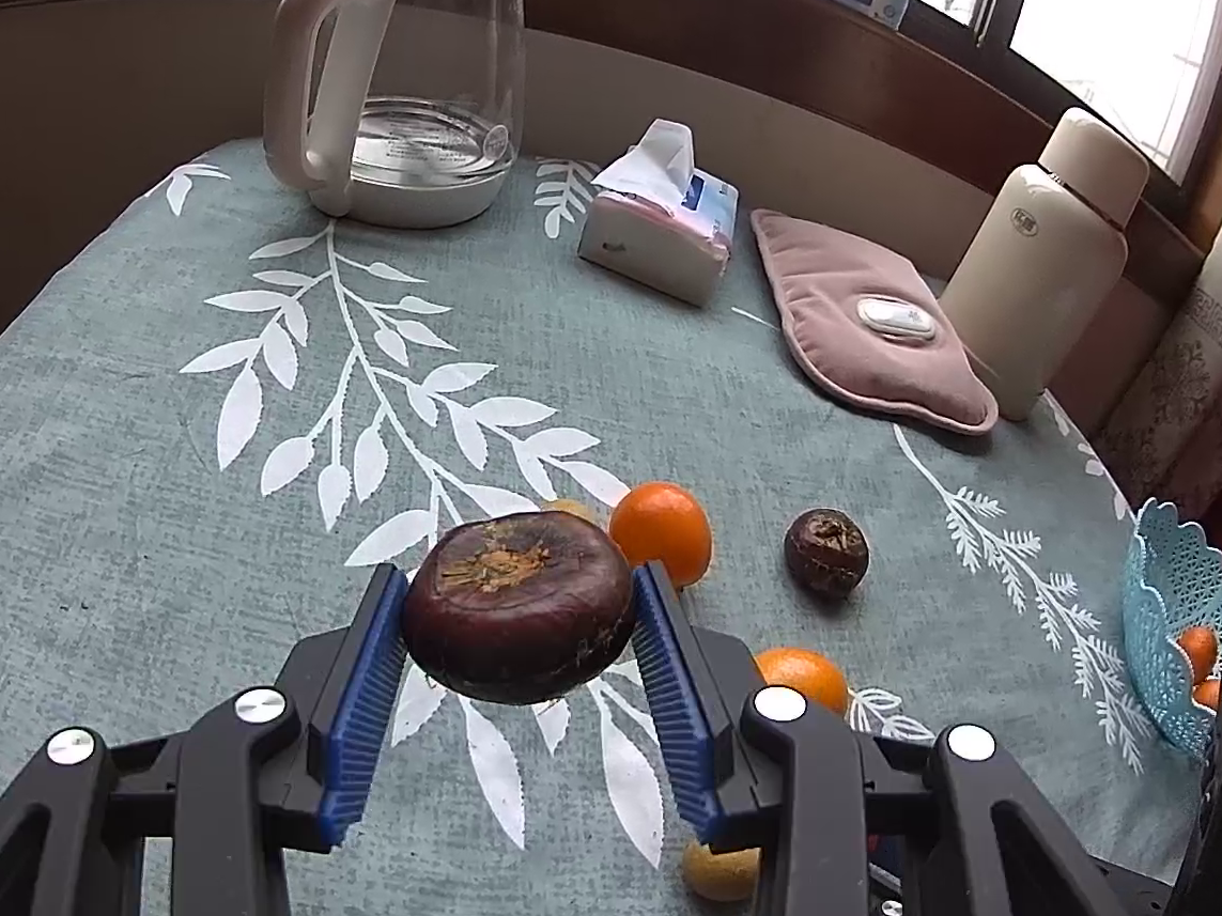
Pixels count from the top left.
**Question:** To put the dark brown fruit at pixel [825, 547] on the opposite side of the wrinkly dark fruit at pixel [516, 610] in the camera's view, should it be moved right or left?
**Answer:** left

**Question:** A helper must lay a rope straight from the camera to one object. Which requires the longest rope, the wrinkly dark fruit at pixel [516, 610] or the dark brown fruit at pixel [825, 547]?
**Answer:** the dark brown fruit

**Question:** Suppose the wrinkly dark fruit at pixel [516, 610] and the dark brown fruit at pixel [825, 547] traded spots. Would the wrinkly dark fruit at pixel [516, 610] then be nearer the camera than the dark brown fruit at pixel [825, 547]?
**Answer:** no

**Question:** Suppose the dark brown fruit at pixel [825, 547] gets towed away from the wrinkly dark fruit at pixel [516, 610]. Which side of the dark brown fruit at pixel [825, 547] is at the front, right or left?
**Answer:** right

